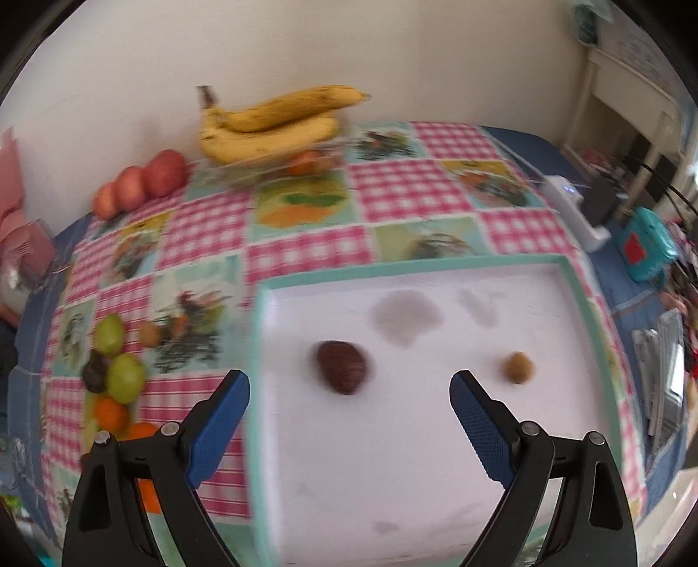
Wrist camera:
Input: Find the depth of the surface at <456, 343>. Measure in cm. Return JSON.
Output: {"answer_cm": 19.8}
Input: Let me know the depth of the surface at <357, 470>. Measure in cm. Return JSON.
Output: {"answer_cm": 15.9}
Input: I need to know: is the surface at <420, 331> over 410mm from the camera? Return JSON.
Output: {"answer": false}
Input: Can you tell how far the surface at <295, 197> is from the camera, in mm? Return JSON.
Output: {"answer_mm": 287}
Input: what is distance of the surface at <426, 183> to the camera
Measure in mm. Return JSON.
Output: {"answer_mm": 285}
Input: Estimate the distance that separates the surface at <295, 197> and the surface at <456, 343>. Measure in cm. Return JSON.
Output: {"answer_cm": 22.8}
